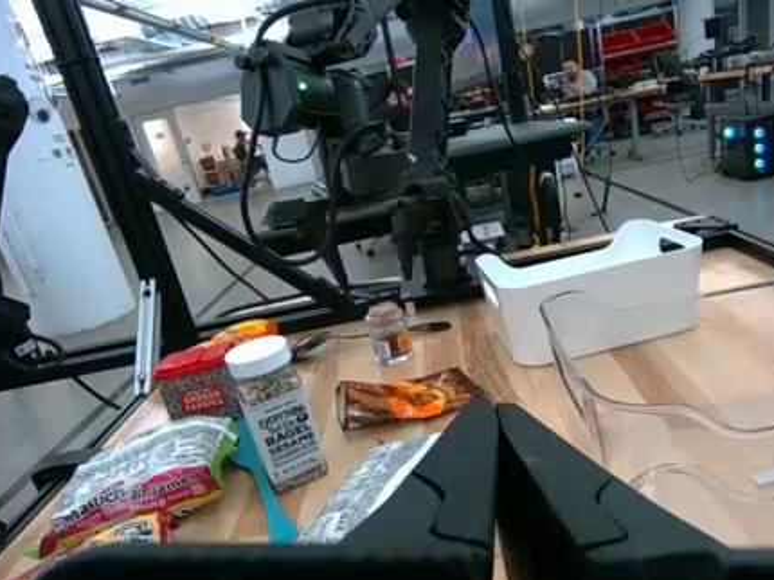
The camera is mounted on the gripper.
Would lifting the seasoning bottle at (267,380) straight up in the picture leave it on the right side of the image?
No.
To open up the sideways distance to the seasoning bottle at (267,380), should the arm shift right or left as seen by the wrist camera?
Right.
